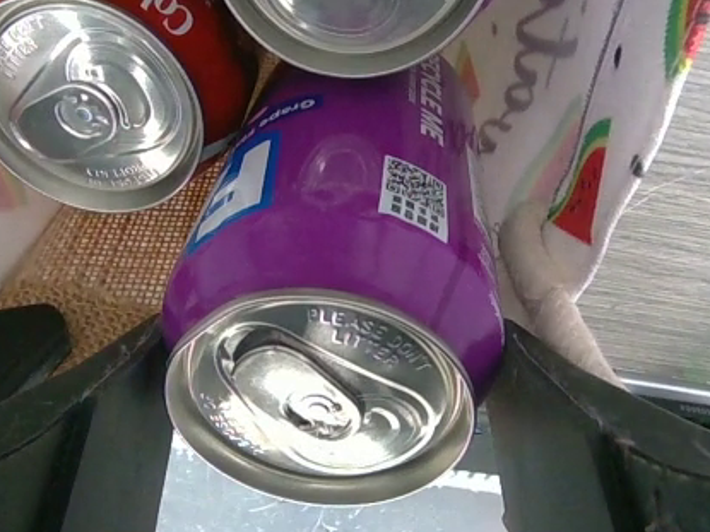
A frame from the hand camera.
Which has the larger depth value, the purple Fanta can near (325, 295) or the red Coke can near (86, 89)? the red Coke can
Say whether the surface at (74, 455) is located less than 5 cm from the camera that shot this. no
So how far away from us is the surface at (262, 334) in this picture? ~10.9 cm
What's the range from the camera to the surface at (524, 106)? ~16.1 cm
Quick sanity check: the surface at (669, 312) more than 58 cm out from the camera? no
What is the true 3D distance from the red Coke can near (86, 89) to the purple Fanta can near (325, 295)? ~7.9 cm
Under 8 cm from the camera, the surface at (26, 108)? no
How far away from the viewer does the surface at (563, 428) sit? ~10.1 cm
